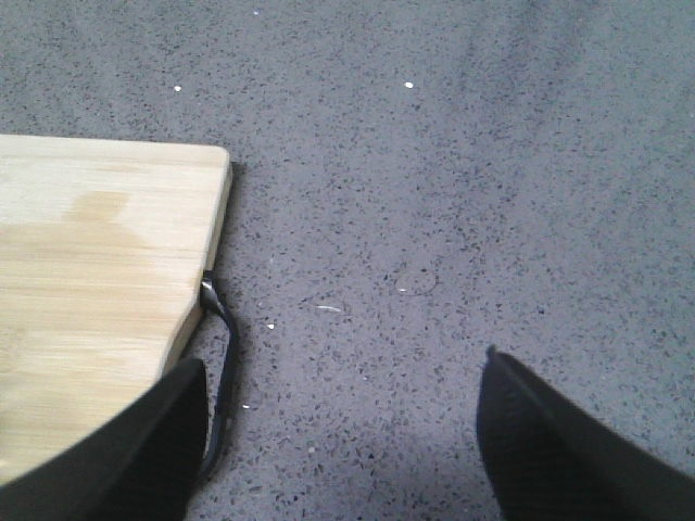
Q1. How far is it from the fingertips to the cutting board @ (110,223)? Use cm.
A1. It's 19.1 cm.

